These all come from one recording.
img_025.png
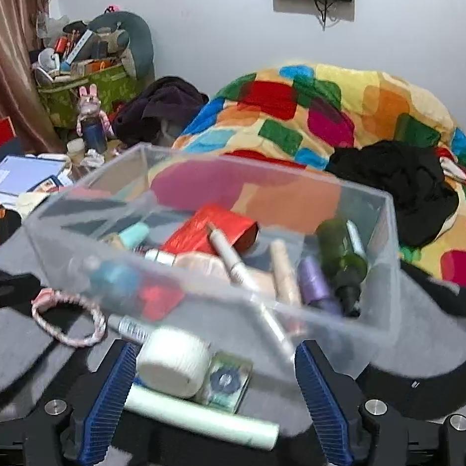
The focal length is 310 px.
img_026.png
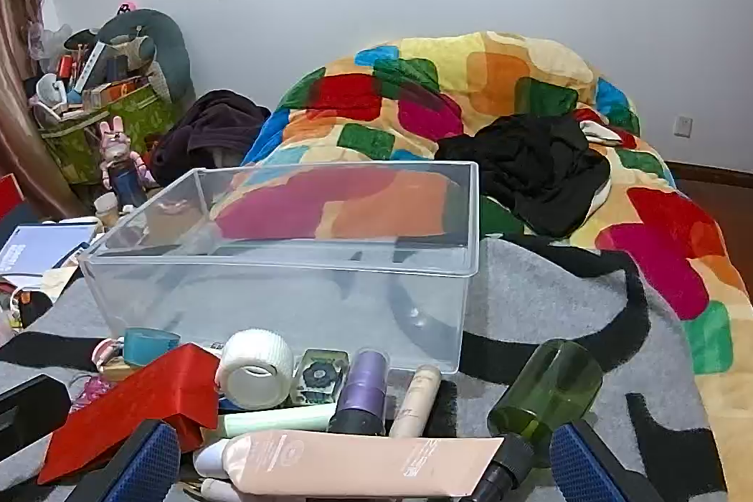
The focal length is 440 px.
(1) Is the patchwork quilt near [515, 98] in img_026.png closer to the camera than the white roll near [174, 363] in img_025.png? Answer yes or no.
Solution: no
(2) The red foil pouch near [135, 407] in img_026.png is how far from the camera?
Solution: roughly 7.7 inches
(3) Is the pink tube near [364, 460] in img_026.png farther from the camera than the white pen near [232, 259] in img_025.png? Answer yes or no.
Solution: no
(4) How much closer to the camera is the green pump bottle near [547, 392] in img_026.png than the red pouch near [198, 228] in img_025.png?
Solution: 3.5 inches
